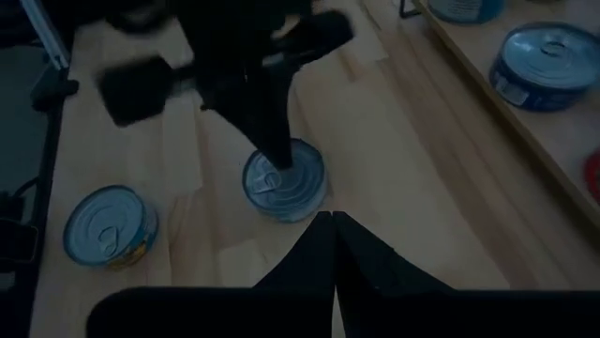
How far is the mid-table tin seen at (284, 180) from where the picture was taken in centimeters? It's about 30 cm away.
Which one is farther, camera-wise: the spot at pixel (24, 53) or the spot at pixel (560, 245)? That's the spot at pixel (24, 53).
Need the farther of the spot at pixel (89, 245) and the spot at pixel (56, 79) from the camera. The farther one is the spot at pixel (56, 79).
